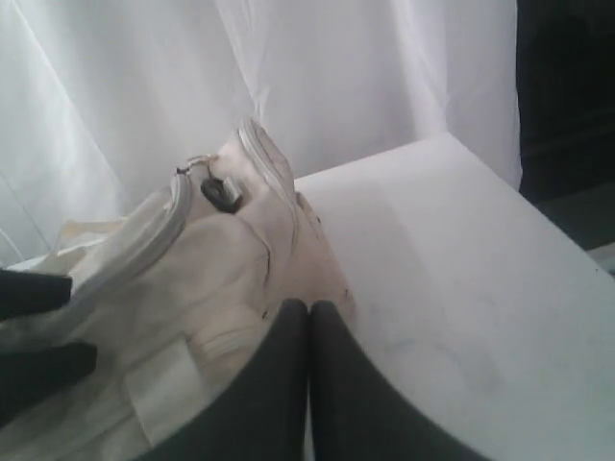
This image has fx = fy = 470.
### Which has more distance from the camera: point (338, 152) or point (578, 397)?
point (338, 152)

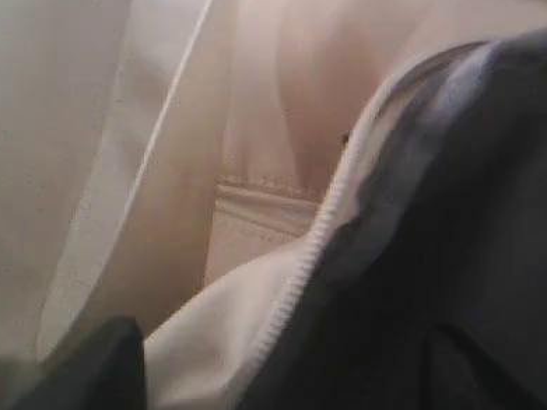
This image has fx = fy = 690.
### Which has more distance from the camera: point (473, 361) or point (30, 184)?
point (30, 184)

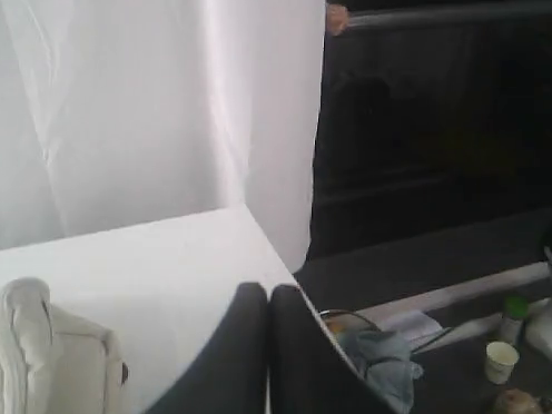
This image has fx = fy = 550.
### Which has more distance from the camera: point (13, 134) or point (334, 118)?
point (334, 118)

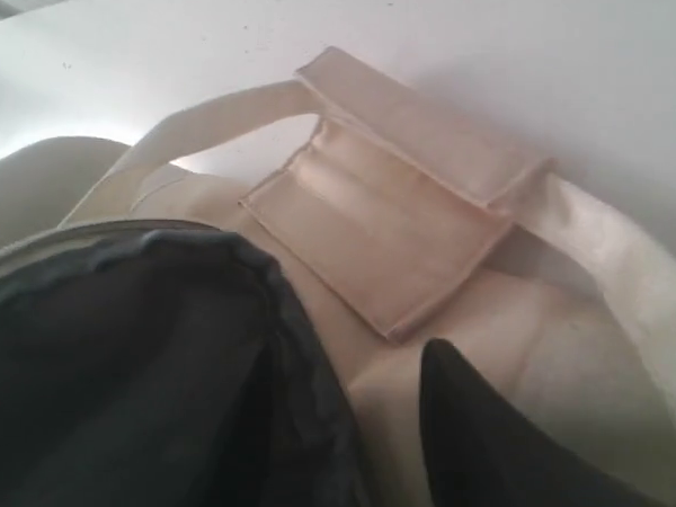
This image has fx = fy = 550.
### Which has more distance from the camera: point (473, 140) or point (551, 319)?
point (473, 140)

